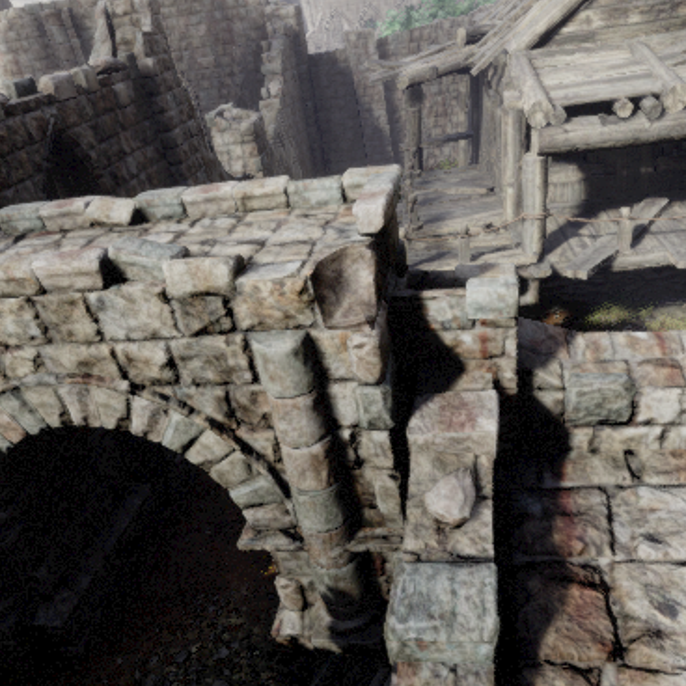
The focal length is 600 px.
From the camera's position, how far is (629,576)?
479 cm

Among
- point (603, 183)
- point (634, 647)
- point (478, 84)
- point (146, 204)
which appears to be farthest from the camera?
point (478, 84)

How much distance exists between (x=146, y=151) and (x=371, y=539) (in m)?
10.4

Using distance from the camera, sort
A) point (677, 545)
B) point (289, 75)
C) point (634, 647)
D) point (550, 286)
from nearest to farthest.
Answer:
point (634, 647) < point (677, 545) < point (550, 286) < point (289, 75)

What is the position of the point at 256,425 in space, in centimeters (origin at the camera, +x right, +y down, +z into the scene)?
(-77, 76, 546)

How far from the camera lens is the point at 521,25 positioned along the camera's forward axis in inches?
461

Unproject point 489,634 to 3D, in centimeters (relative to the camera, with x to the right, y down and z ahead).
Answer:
(98, 194, 381)

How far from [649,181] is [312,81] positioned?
19.7 metres

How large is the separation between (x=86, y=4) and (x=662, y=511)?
30241 mm

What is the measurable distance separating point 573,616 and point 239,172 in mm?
17068

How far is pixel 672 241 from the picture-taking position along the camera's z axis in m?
10.5

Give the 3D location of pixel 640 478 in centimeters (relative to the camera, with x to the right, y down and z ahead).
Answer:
(300, 137, 572)

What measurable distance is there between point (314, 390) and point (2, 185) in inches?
255

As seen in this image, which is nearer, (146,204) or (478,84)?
(146,204)

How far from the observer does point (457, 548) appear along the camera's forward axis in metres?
4.51

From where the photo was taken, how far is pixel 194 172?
14.6 m

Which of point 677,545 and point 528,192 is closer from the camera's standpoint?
point 677,545

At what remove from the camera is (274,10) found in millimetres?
25937

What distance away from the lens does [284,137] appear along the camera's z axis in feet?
78.6

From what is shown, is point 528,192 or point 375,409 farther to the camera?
point 528,192

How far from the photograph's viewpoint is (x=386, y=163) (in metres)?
29.7

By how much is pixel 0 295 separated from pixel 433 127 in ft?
89.7

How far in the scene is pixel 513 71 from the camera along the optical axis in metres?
11.2
